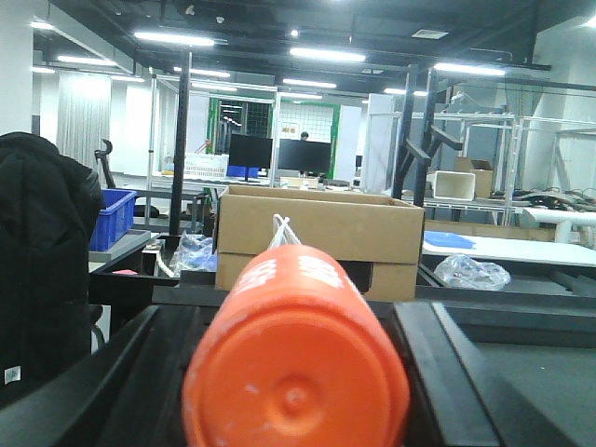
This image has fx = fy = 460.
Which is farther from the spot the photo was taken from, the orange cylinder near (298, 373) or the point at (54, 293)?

the point at (54, 293)

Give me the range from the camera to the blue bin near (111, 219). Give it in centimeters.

143.0 cm

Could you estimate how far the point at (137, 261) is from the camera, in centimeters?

151.1 cm

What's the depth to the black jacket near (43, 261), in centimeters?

94.1 cm

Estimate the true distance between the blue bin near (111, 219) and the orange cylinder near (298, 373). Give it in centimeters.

145.7 cm

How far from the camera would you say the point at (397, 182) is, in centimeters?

182.9 cm

